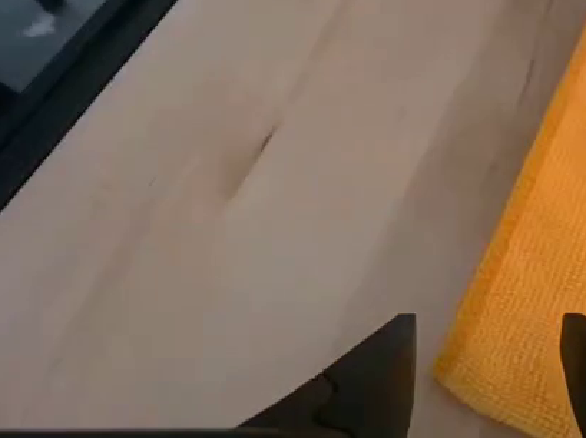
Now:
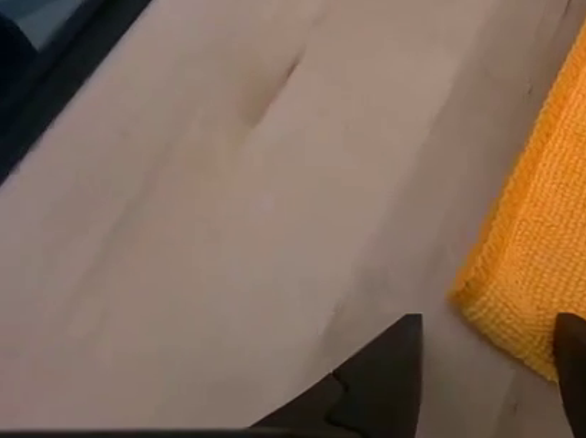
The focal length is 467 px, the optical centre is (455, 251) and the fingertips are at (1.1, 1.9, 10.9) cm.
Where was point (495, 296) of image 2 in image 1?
[473, 365]
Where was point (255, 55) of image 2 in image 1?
[231, 124]
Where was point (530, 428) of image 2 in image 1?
out of view
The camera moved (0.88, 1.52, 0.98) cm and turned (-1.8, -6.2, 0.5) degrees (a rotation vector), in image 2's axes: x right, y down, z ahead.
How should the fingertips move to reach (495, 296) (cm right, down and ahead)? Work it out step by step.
Same point in image 1: (473, 365)
Lens distortion: small
Corrected for the turn = (473, 365) rotated by (1.8, 6.2, -0.5) degrees = (525, 350)
Disparity in y = 350 - 296 = 54 px
Pixels from centre = 350 - 251 = 99 px
Depth = (focal length * move down - pixels from centre * move ahead) / disparity = (467 * 1.52 - 99 * 0.98) / 54 = (709.84 - 97.02) / 54 = 612.82 / 54 = 11.3 cm
Right of the camera = (x - centre x) * depth / focal length = (495 - 455) * 11.3 / 467 = 1.0 cm
Down from the camera = (y - centre y) * depth / focal length = (296 - 251) * 11.3 / 467 = 1.1 cm
From the fingertips = (right, down, depth) - fingertips = (1.0, 1.1, 11.3) - (1.1, 1.9, 10.9) = (-0.1, -0.8, 0.4) cm
Would the fingertips close on that exact spot? maybe
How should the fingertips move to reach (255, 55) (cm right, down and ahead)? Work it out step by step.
Same point in image 1: (231, 124)
Lens distortion: small
Corrected for the turn = (231, 124) rotated by (1.8, 6.2, -0.5) degrees = (288, 116)
Disparity in y = 116 - 55 = 61 px
Pixels from centre = 116 - 251 = -135 px
Depth = (focal length * move down - pixels from centre * move ahead) / disparity = (467 * 1.52 - (-135) * 0.98) / 61 = (709.84 - (-132.3)) / 61 = 842.14 / 61 = 13.8 cm
Right of the camera = (x - centre x) * depth / focal length = (255 - 455) * 13.8 / 467 = -5.9 cm
Down from the camera = (y - centre y) * depth / focal length = (55 - 251) * 13.8 / 467 = -5.8 cm
From the fingertips = (right, down, depth) - fingertips = (-5.9, -5.8, 13.8) - (1.1, 1.9, 10.9) = (-7.0, -7.7, 2.9) cm
Would the fingertips close on that exact spot? no
